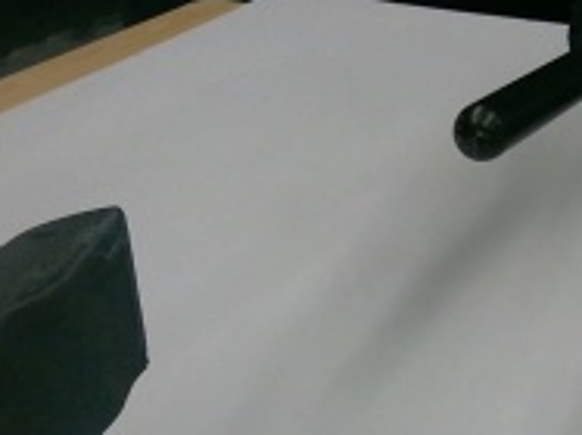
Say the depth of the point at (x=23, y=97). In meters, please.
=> ~0.534 m
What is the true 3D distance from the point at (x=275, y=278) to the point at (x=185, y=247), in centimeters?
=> ~5.2 cm
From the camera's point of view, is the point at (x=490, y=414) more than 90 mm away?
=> yep
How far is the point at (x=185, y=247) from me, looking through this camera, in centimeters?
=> ~32.7 cm
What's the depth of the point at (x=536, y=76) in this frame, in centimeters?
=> ~20.0 cm
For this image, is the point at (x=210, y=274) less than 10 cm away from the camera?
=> nope
